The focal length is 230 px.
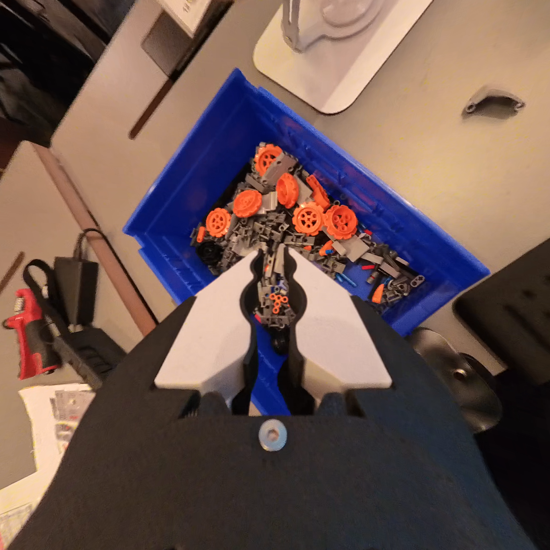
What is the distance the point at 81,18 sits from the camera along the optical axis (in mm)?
1312

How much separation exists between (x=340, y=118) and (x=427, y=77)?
0.10m

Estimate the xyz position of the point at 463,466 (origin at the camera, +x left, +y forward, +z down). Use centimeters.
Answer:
(-3.9, 4.8, 4.0)

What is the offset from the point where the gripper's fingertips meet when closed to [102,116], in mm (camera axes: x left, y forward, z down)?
(319, 274, -277)

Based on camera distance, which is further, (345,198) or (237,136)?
(237,136)

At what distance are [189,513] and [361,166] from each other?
21.0 centimetres

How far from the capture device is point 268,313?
30.1 centimetres

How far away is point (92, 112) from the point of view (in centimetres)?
43.4

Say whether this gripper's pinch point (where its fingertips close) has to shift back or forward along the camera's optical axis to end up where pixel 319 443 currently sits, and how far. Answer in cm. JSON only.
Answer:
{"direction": "back", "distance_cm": 10.4}

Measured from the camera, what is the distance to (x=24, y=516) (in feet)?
1.48

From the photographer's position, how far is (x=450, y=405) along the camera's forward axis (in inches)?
2.29

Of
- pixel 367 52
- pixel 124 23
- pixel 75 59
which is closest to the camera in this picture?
pixel 367 52

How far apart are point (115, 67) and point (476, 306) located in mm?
660

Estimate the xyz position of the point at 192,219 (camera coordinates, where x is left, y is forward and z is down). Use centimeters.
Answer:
(11.5, 32.4, -7.8)

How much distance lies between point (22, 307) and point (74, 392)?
0.618 ft

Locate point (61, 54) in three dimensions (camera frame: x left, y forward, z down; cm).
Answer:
(128.2, 138.7, -132.6)

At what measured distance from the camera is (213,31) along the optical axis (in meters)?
0.35

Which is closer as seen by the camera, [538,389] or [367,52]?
[538,389]

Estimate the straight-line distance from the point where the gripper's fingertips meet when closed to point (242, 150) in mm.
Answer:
207

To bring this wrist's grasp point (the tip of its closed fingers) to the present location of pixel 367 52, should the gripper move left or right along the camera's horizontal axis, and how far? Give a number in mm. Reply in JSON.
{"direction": "right", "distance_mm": 110}

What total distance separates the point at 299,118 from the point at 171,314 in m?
0.20

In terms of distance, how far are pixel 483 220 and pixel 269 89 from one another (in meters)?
0.31

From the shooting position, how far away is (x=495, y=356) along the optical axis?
23.9 centimetres

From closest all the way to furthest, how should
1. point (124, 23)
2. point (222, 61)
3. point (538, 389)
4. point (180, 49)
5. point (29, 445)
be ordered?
1. point (538, 389)
2. point (222, 61)
3. point (180, 49)
4. point (124, 23)
5. point (29, 445)

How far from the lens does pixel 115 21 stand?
56.29 inches

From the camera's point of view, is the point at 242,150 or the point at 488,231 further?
the point at 242,150

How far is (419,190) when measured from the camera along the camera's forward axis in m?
0.26
